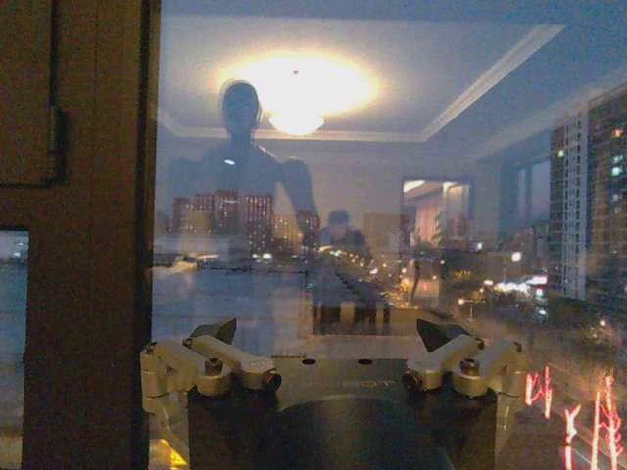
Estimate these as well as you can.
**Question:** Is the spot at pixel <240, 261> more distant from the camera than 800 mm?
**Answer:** No.

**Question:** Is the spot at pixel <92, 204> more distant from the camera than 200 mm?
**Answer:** Yes.

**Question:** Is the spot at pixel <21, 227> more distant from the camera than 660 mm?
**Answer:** No.

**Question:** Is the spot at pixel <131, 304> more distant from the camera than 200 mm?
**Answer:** Yes.

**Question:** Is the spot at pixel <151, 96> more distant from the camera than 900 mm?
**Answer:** No.

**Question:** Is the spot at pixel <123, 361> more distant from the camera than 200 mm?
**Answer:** Yes.

